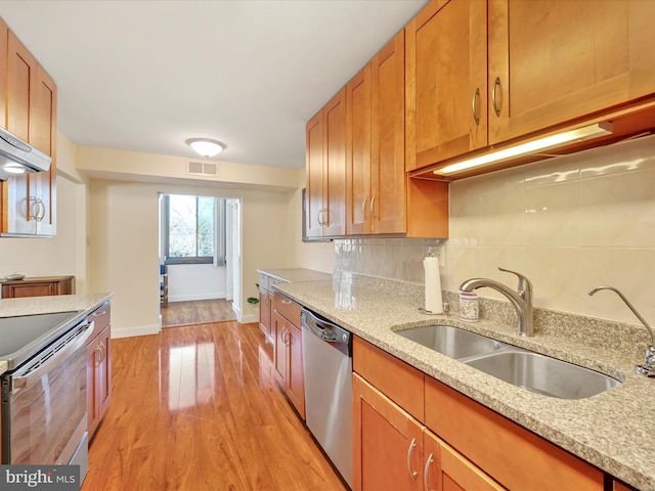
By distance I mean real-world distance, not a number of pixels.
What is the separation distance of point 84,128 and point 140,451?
9.23 feet

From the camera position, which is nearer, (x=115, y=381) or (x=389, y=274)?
(x=389, y=274)

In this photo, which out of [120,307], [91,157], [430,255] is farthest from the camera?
[120,307]

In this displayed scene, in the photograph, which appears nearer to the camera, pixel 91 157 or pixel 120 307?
pixel 91 157

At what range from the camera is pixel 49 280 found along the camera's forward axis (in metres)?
3.36

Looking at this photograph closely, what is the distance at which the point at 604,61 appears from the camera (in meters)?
0.80

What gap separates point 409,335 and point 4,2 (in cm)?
243

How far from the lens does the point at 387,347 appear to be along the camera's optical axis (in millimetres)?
1121

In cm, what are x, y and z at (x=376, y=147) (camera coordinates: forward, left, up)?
(175, -28, 57)

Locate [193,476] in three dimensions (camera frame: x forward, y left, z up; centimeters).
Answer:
(165, 74, -127)

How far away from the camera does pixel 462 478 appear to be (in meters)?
0.83

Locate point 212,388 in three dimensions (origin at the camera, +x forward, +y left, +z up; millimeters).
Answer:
(2631, 1012, -1254)

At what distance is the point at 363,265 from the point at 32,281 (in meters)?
3.66

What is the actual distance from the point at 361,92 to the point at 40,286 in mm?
3984

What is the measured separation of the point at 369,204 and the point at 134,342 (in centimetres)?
370

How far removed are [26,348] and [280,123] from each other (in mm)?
2337

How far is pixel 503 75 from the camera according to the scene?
1.05 meters

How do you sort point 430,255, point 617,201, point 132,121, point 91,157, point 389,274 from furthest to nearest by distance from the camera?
point 91,157 > point 132,121 > point 389,274 > point 430,255 > point 617,201

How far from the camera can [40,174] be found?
74.1 inches

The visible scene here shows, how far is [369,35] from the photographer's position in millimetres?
1620

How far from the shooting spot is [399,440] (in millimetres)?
1080

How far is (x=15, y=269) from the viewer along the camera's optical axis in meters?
3.67

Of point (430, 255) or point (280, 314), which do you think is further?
point (280, 314)
